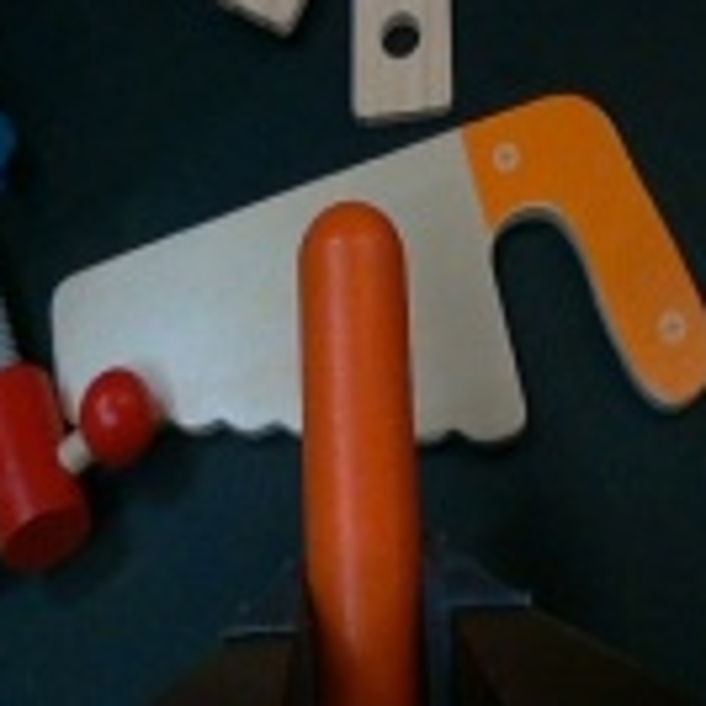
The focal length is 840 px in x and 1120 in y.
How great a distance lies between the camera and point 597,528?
0.577ft

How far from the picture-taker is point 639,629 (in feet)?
0.55

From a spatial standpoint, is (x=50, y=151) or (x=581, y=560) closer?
(x=581, y=560)

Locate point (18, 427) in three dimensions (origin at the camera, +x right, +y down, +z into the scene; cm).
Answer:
(-7.5, 1.3, 18.5)

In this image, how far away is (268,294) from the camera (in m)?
0.20

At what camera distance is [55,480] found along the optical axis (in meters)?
0.18

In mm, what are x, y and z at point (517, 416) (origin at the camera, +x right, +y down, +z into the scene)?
(36, 11, 182)

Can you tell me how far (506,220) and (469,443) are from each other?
4.0 cm

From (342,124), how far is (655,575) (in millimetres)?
111

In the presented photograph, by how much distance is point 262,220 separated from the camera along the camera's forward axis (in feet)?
0.68

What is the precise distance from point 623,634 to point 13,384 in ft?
0.46

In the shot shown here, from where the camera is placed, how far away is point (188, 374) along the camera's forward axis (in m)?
0.20

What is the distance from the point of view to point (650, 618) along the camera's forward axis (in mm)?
169

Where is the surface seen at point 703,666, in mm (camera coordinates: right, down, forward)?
(71, 48, 165)

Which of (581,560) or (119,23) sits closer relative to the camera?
(581,560)

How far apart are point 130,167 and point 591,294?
12.0cm

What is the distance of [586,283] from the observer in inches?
7.55

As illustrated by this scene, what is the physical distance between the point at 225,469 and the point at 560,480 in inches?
2.99

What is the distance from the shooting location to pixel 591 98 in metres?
0.20
